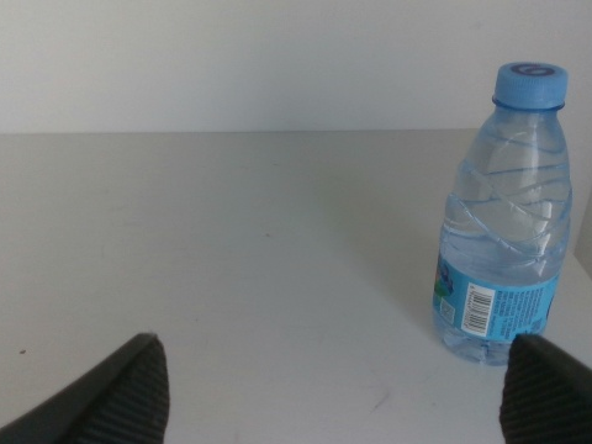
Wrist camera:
[request] Work out how long the bottle at x=505, y=230 is.
[reply] Roughly 16.3 cm at its longest.
[request] How far does the camera sit from the blue cap at x=529, y=82?
[reply] It's 24.4 cm away.
[request] Looking at this photo, what's the depth of the bottle at x=505, y=230?
[reply] The camera is 27.2 cm from the bottle at x=505, y=230.
